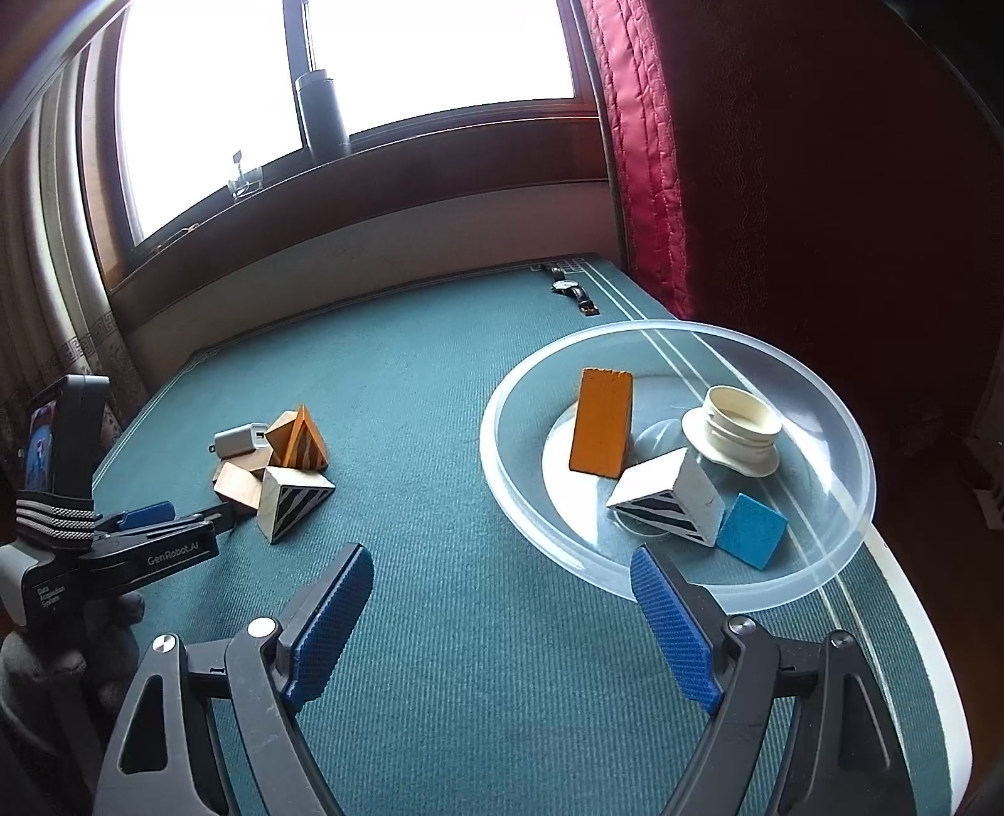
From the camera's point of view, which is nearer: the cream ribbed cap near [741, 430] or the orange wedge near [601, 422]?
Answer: The cream ribbed cap
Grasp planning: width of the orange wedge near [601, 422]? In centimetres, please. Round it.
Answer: Roughly 3 centimetres
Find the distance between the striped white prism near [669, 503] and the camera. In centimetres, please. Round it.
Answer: Roughly 16 centimetres
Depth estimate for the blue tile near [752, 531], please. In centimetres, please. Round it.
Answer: Roughly 15 centimetres
